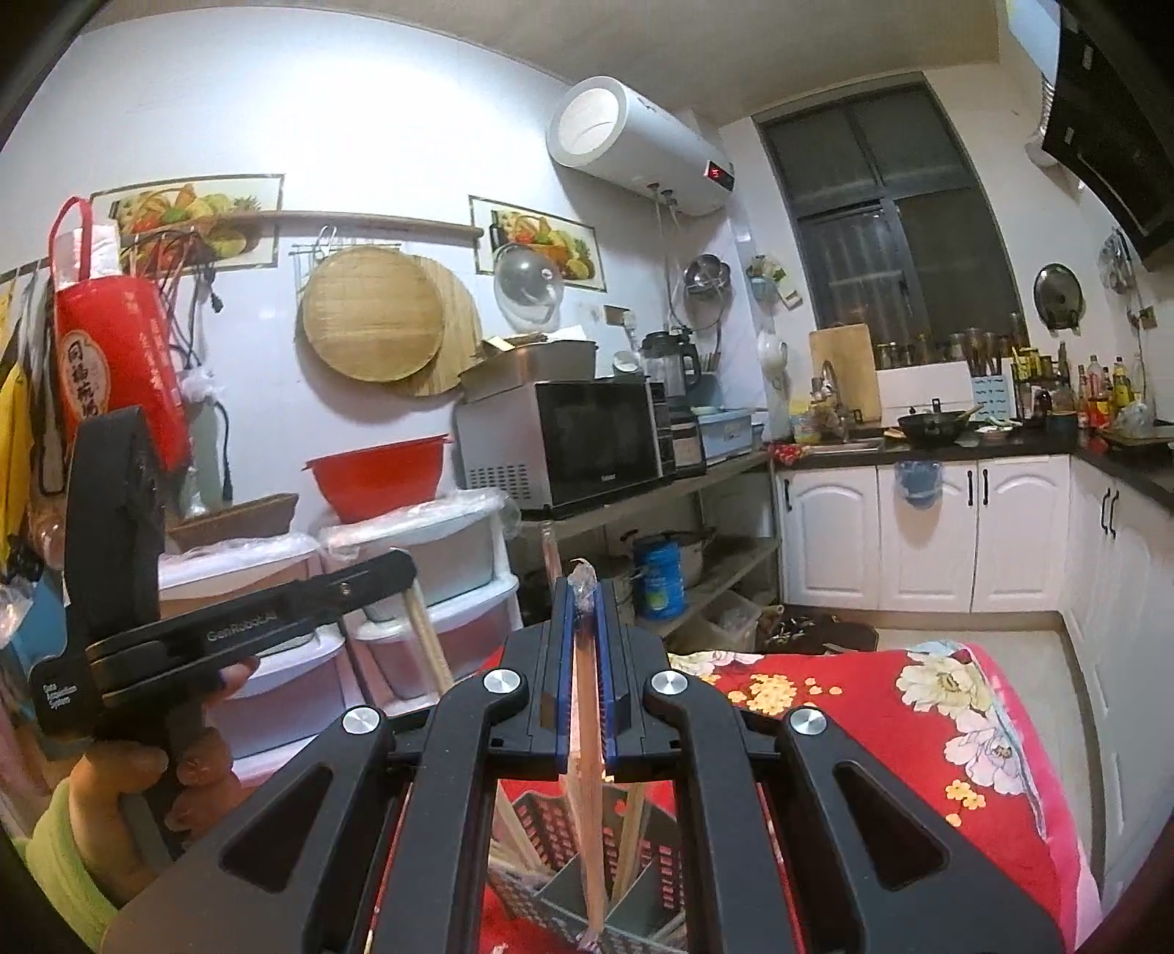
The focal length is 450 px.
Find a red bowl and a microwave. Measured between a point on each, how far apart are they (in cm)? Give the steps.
Red bowl: pixel (368, 481), depth ≈ 71.0 cm
Microwave: pixel (564, 448), depth ≈ 94.5 cm
Offset across the image ≈ 33.5 cm
Depth offset = 94.5 − 71.0 = 23.5 cm
Total distance = √(offset across the image² + depth offset²) = √(33.5² + 23.5²) = 40.9 cm
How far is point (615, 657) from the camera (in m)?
0.087
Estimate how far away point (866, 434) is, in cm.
176.4
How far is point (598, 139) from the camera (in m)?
1.263
